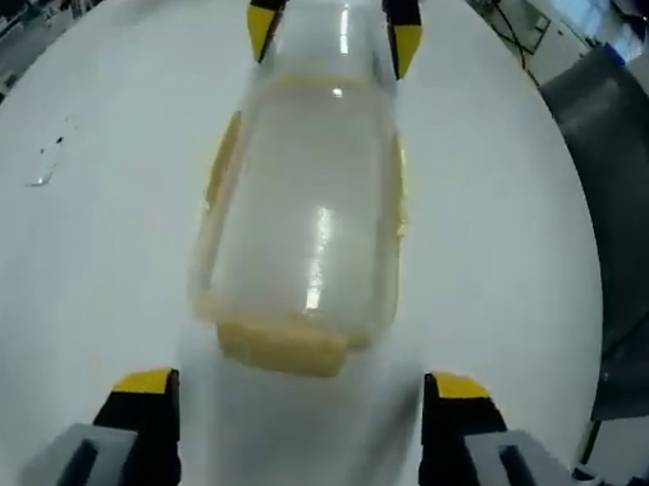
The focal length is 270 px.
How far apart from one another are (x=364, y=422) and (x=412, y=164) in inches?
6.54

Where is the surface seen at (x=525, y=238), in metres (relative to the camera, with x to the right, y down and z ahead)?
(0.157, -0.004, 0.167)

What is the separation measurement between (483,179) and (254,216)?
0.171 m

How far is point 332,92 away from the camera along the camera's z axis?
194 millimetres

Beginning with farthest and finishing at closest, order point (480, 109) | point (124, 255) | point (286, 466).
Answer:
point (480, 109), point (124, 255), point (286, 466)

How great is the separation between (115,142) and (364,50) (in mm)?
253

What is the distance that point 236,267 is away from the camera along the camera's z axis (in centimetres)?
14.4

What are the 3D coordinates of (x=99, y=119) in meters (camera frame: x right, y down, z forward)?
(-0.222, -0.128, 0.178)

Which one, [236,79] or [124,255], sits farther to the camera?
[236,79]

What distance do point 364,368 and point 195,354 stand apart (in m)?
0.092

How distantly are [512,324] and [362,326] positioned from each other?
0.109 m

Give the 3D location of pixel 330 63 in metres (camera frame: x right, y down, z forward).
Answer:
(0.009, -0.167, 0.210)

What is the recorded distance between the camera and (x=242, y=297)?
0.455 ft

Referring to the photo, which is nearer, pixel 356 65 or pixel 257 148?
pixel 257 148

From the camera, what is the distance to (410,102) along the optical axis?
200mm

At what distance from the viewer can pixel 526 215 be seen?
174 mm

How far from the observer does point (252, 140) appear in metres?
0.173

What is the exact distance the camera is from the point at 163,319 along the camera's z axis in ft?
0.427

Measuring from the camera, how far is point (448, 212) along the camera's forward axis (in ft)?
0.547

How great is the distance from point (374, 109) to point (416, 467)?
0.251 m

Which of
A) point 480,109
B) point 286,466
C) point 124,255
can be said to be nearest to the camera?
point 286,466

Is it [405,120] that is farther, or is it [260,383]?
[405,120]

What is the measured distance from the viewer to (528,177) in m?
0.189
